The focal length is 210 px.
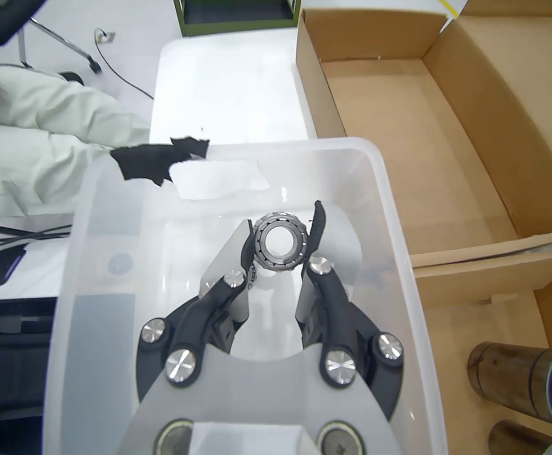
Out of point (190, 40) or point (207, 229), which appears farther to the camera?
point (190, 40)

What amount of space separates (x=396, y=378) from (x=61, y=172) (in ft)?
1.957

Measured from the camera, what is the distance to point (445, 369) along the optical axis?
0.184m

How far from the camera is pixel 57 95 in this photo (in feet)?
1.289

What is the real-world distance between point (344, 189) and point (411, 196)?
0.361ft

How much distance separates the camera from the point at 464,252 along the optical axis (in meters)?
0.147

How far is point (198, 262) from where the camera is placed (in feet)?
0.691

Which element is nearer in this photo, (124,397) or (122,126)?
(124,397)

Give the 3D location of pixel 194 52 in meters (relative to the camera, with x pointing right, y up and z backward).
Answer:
(-0.130, 0.277, -0.311)

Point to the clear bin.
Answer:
(388, 207)

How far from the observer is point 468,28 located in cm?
23.9

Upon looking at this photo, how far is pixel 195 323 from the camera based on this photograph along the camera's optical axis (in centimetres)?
7.0

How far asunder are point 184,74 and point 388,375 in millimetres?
396

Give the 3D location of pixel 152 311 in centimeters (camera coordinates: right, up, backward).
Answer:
(-11.6, -7.8, -19.5)

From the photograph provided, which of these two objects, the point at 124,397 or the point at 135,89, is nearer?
the point at 124,397

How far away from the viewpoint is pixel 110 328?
14.6 cm

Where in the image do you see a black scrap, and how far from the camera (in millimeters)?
[157, 161], 139 millimeters

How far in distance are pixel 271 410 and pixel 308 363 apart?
0.59 inches

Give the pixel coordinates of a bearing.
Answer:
(279, 245)

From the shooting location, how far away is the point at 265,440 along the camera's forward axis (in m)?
0.044
